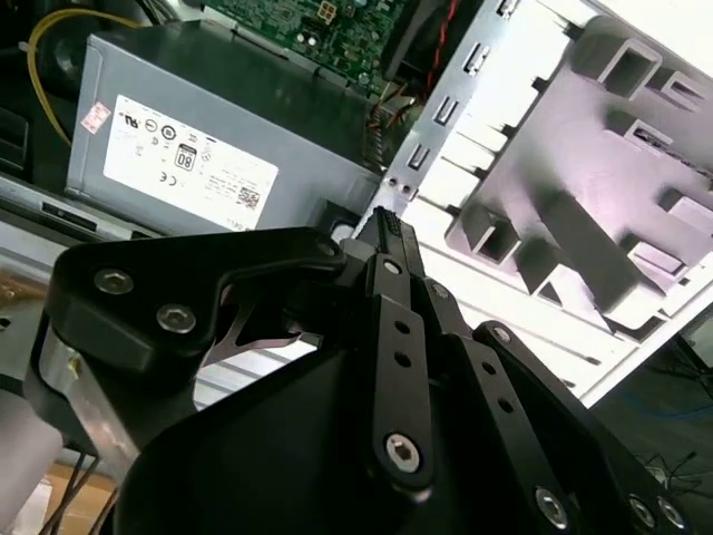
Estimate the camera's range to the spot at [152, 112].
200 mm
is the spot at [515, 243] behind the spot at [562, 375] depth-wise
Nope
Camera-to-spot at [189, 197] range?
221 mm
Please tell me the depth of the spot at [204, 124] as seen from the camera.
202 mm
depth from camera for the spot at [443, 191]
379 mm
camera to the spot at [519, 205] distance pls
376 mm
